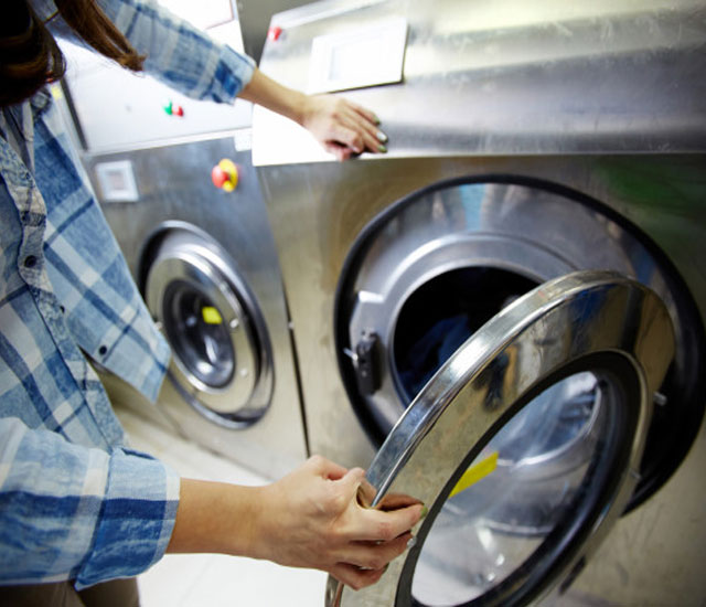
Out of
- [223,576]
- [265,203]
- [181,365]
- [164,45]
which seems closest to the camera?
[164,45]

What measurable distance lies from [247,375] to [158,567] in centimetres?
58

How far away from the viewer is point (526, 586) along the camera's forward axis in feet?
2.28

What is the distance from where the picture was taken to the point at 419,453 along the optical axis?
1.28 ft

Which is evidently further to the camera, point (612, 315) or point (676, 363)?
point (676, 363)

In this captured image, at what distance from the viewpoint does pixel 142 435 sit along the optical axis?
1660 millimetres

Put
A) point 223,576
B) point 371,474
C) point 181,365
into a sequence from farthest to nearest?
point 181,365
point 223,576
point 371,474

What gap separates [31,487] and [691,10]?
756 mm

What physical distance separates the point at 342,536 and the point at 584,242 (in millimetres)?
467

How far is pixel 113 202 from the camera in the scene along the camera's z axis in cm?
121

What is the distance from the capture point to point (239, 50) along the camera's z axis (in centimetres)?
86

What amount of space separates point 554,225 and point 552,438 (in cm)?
40

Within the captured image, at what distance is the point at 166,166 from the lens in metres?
1.02

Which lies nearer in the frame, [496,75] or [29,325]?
[29,325]

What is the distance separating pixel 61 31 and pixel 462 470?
73cm

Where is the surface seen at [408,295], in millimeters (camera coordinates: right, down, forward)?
(95, -14, 733)

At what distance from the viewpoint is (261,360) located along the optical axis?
42.6 inches

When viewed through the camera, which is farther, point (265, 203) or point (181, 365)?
point (181, 365)

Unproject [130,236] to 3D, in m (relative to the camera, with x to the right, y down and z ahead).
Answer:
(-0.63, -0.19, 1.23)

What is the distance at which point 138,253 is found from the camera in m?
1.24

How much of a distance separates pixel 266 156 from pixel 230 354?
2.19ft

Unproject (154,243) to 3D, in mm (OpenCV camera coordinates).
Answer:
(-555, -168, 1209)

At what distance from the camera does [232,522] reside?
1.27 feet
